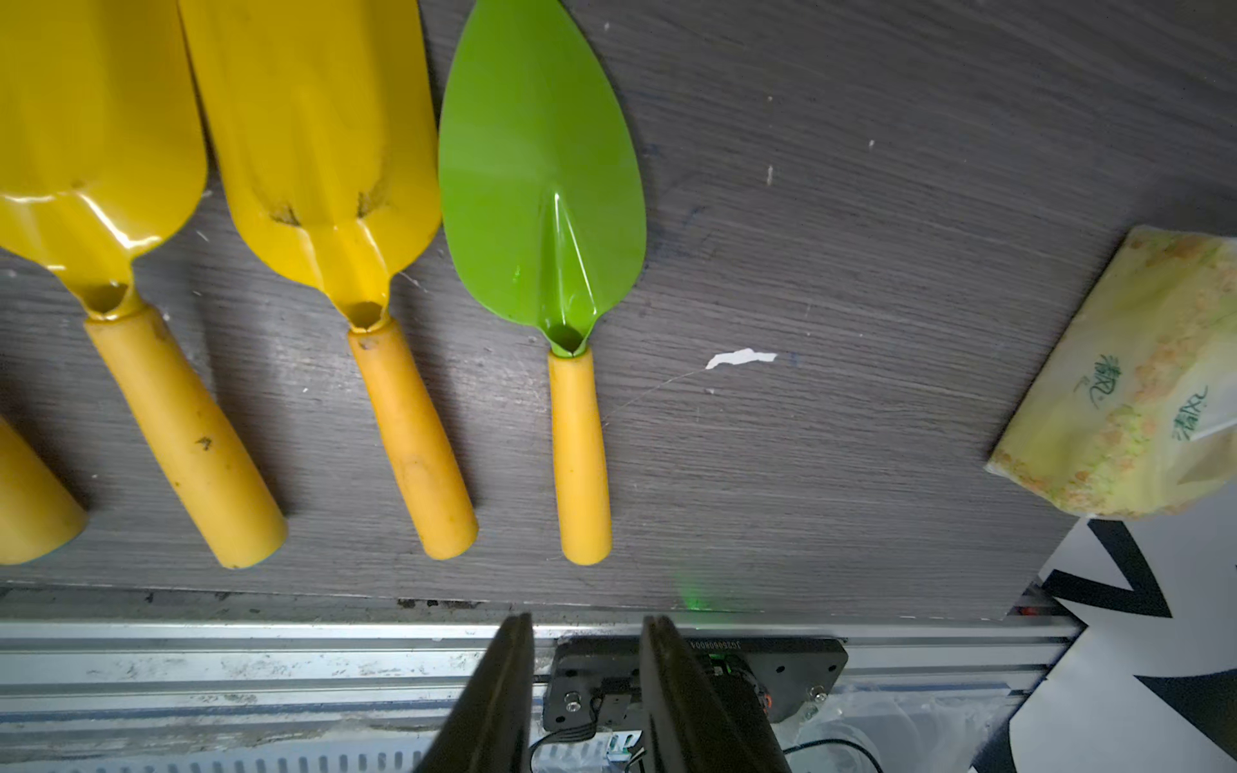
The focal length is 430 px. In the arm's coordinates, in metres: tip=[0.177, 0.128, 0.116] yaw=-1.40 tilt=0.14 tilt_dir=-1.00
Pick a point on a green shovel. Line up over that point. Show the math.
Green shovel: at (538, 172)
Where the gripper would land: (576, 435)
Offset right in the image ≈ -0.010 m
Offset up in the image ≈ 0.089 m
Image right, in the arm's axes = (cos(yaw), sin(yaw)) = (cos(-1.40), sin(-1.40)) = (0.170, -0.985)
Image up, in the arm's axes = (-sin(yaw), cos(yaw)) = (0.985, 0.170)
Move = offset right × image right + offset up × image up = -0.010 × (0.170, -0.985) + 0.089 × (0.985, 0.170) = (0.086, 0.025) m
Goal = tip + move = (0.177, 0.128) + (0.086, 0.025) = (0.263, 0.153) m
Length of the move = √(0.086² + 0.025²) = 0.090 m
Lined up to begin with (within 0.02 m)? 0.090 ≥ 0.02, so no
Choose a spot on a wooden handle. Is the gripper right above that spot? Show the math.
Wooden handle: at (216, 481)
Where the gripper would land: (576, 435)
Offset right in the image ≈ -0.129 m
Offset up in the image ≈ -0.005 m
Image right, in the arm's axes = (cos(yaw), sin(yaw)) = (cos(-1.40), sin(-1.40)) = (0.170, -0.985)
Image up, in the arm's axes = (-sin(yaw), cos(yaw)) = (0.985, 0.170)
Move = offset right × image right + offset up × image up = -0.129 × (0.170, -0.985) + (-0.005) × (0.985, 0.170) = (-0.027, 0.126) m
Goal = tip + move = (0.177, 0.128) + (-0.027, 0.126) = (0.150, 0.254) m
Length of the move = √((-0.027)² + 0.126²) = 0.129 m
Lined up (within 0.02 m)? 0.129 ≥ 0.02, so no
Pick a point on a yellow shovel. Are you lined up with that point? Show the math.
Yellow shovel: at (100, 130)
Where the gripper would land: (576, 435)
Offset right in the image ≈ -0.125 m
Offset up in the image ≈ 0.098 m
Image right, in the arm's axes = (cos(yaw), sin(yaw)) = (cos(-1.40), sin(-1.40)) = (0.170, -0.985)
Image up, in the arm's axes = (-sin(yaw), cos(yaw)) = (0.985, 0.170)
Move = offset right × image right + offset up × image up = -0.125 × (0.170, -0.985) + 0.098 × (0.985, 0.170) = (0.075, 0.140) m
Goal = tip + move = (0.177, 0.128) + (0.075, 0.140) = (0.252, 0.268) m
Length of the move = √(0.075² + 0.140²) = 0.159 m
Lined up (within 0.02 m)? 0.159 ≥ 0.02, so no
